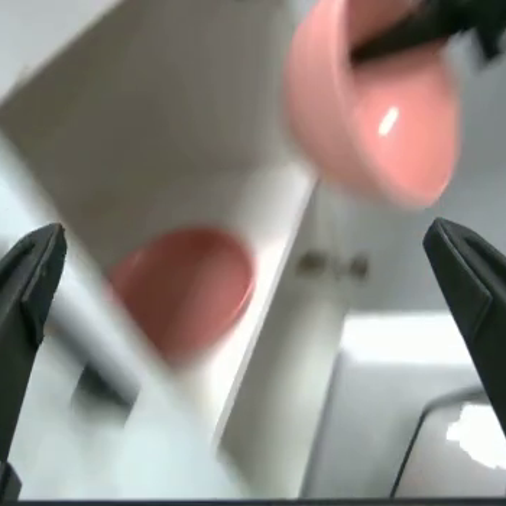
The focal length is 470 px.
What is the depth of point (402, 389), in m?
0.757
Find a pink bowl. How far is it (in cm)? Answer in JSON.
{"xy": [372, 110], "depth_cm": 34.8}
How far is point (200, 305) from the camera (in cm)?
44.9
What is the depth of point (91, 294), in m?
0.225
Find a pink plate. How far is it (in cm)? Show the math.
Location: (182, 281)
Edge pixels: (139, 324), (241, 244)
Apparent size = sqrt((241 - 139)^2 + (324 - 244)^2) = 130 px
Actual size ≈ 13.0 cm
Distance = focal length * actual size / apparent size = 470 * 13.0 / 130 = 47.0 cm
